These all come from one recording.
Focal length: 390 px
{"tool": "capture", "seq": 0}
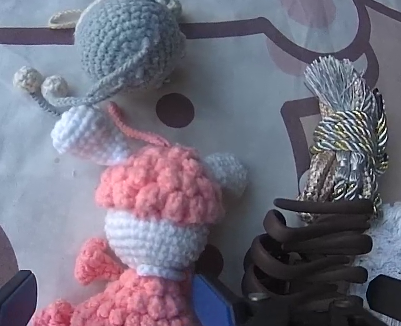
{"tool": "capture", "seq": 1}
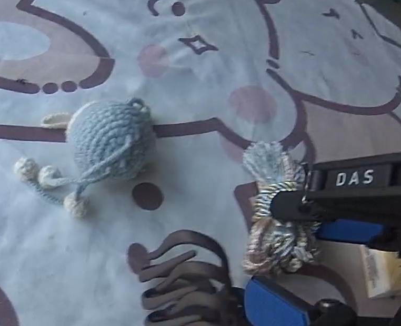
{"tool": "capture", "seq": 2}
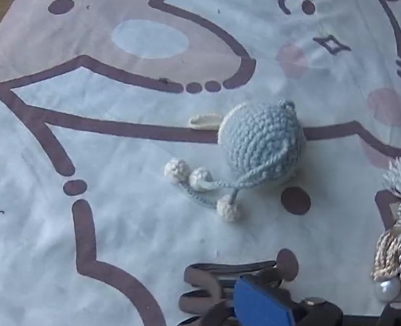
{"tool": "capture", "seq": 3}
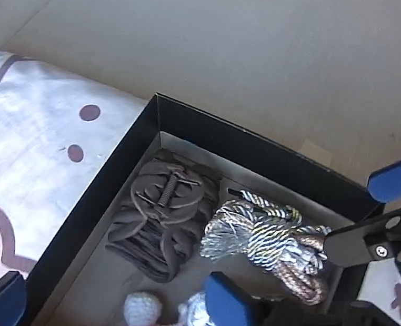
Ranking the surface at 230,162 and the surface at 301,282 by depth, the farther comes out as the surface at 230,162.
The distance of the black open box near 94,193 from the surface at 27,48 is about 51.0 centimeters.
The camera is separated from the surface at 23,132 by 33.5 centimeters.
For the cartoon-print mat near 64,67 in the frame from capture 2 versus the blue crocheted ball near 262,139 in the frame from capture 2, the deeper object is the cartoon-print mat.
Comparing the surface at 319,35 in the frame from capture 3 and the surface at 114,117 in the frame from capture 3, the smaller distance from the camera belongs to the surface at 114,117 in the frame from capture 3.
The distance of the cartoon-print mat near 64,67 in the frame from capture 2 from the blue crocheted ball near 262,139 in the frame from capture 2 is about 17.4 centimeters.
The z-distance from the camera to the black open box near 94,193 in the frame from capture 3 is 24.5 centimeters.
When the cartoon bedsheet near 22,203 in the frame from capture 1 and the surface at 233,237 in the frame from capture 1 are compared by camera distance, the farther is the surface at 233,237 in the frame from capture 1.
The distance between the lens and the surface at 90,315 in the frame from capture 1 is 21.1 centimeters.
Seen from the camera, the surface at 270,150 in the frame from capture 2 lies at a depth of 22.3 centimeters.
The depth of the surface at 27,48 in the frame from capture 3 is 63.5 centimeters.
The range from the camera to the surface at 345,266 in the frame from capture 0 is 17.7 centimeters.
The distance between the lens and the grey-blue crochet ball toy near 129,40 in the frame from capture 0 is 16.9 centimeters.
